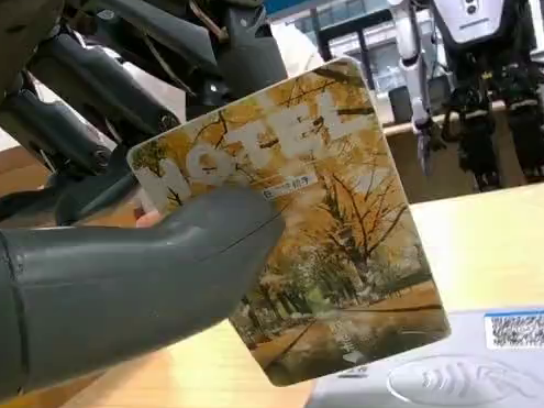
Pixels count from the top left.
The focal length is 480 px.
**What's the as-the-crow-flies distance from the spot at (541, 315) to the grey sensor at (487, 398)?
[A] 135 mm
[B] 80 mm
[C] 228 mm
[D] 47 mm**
D

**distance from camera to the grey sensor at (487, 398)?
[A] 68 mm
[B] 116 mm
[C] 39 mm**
B

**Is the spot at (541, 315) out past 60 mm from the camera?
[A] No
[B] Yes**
B

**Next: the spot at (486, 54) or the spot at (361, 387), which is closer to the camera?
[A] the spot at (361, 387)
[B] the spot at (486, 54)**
A

